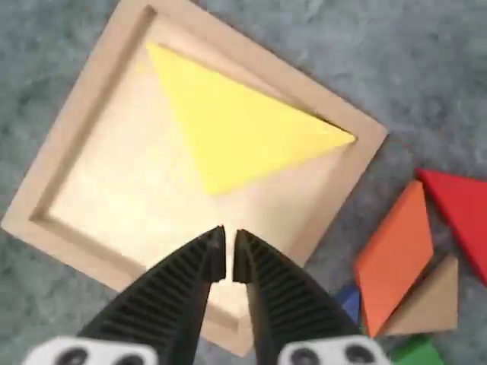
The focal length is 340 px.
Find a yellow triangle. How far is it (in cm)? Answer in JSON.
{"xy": [237, 125], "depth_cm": 15.2}
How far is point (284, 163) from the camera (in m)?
0.154
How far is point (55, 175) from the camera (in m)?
0.155
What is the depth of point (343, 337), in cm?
8.1
